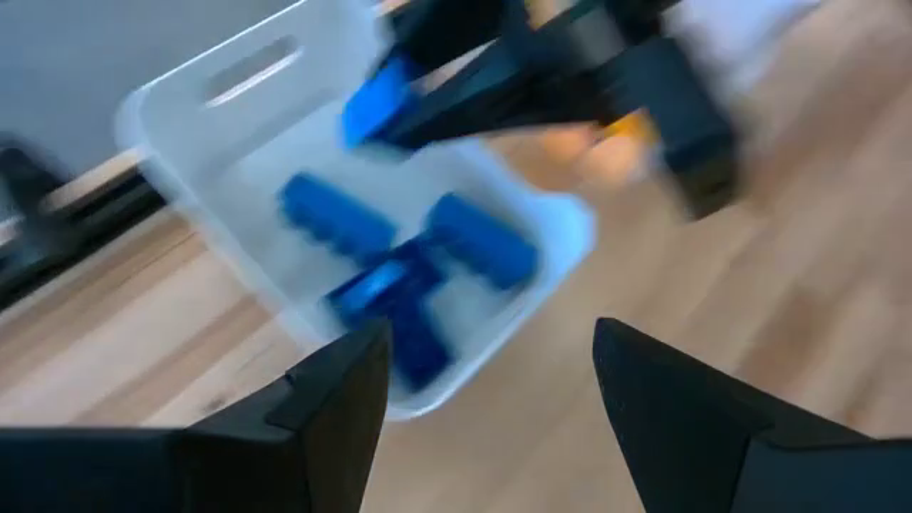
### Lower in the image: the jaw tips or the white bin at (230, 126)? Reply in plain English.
The jaw tips are lower in the image.

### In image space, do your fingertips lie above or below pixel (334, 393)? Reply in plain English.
In the picture, the fingertips are above pixel (334, 393).

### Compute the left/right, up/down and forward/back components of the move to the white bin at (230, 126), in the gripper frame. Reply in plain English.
You'd move 142 mm to the left, 38 mm up and 176 mm forward.

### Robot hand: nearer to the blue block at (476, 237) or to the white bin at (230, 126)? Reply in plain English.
Pretty sure it's the blue block.

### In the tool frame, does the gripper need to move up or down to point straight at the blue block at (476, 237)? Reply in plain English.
The gripper should go down.

